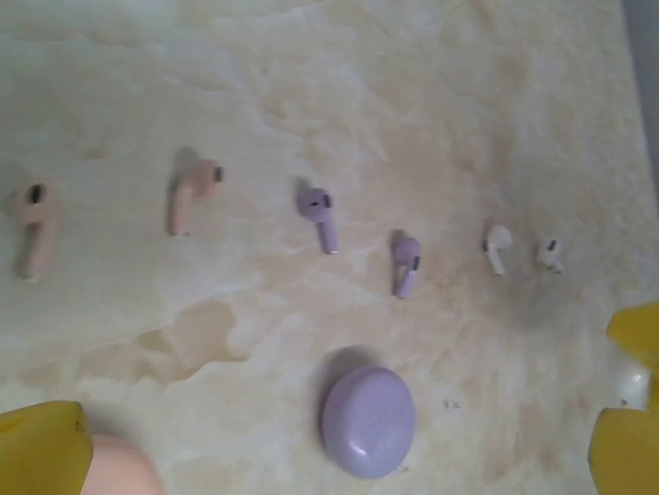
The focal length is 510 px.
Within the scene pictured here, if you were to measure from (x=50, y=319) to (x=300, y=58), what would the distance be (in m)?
0.163

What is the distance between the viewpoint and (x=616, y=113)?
531 mm

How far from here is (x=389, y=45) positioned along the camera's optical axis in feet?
0.970

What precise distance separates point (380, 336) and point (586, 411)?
0.238 m

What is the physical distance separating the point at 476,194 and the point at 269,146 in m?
0.162

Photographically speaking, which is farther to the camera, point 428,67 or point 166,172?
point 428,67

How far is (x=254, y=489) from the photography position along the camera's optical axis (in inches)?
7.88

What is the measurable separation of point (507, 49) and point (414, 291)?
230mm

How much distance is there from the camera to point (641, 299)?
0.504 m

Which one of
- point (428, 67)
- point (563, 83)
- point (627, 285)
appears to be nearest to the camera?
point (428, 67)

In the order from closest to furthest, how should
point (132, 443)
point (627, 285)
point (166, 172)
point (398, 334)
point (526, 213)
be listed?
point (132, 443)
point (166, 172)
point (398, 334)
point (526, 213)
point (627, 285)

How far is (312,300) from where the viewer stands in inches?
9.15

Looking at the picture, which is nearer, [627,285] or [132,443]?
[132,443]

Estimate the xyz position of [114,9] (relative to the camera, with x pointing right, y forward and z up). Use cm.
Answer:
(-8.1, 19.0, 9.0)

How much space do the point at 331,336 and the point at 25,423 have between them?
0.536 feet

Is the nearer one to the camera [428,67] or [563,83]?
[428,67]

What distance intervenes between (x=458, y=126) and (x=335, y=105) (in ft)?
0.355

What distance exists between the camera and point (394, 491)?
248mm

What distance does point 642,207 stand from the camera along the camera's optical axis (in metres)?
0.546

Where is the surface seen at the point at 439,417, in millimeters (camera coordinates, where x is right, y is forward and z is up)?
(61, 278, -94)

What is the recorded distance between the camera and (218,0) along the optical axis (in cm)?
22.2

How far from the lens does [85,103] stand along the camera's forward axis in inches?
7.04

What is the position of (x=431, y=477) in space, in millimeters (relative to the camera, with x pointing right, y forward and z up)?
(55, 267, -123)
